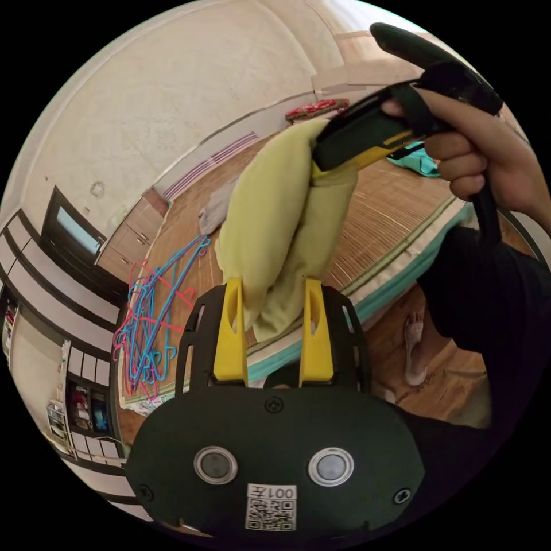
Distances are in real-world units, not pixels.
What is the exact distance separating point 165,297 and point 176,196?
5.602ft

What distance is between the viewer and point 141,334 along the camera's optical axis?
380mm

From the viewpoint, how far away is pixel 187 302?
333 mm

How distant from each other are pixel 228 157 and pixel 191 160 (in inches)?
16.46

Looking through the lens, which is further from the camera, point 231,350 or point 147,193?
point 147,193

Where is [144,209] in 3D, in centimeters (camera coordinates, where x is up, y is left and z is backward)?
(70.1, 133.4, -118.2)

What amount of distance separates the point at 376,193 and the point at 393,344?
0.609 meters

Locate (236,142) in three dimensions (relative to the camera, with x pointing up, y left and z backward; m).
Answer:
(1.504, 0.459, -1.362)

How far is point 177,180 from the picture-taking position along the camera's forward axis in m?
1.425

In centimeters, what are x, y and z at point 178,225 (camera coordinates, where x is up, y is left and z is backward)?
(32.0, 58.6, -81.3)

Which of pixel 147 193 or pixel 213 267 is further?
pixel 147 193

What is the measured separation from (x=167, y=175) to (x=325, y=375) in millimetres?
2185

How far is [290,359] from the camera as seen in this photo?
224mm

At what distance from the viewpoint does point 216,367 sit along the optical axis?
6.4 cm

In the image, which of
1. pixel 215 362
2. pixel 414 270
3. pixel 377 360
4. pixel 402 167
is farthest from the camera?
pixel 377 360

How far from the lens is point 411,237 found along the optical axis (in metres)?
0.200

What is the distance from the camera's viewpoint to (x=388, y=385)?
486mm

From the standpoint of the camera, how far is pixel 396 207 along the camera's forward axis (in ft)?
0.791

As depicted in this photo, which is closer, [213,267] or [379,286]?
[379,286]

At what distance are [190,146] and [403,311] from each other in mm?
2315

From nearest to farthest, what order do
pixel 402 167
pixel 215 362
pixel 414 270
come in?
pixel 215 362, pixel 414 270, pixel 402 167

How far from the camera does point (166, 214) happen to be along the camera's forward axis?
1324 millimetres

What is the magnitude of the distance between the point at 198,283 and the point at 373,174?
53.4cm
